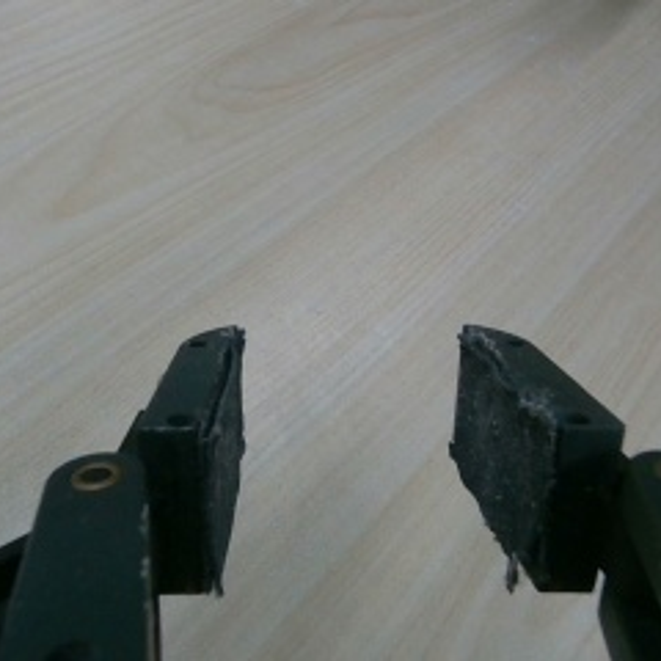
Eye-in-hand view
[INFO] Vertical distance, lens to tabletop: 5.8 in
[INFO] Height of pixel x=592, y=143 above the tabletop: 0.0 in
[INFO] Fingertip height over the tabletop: 2.0 in
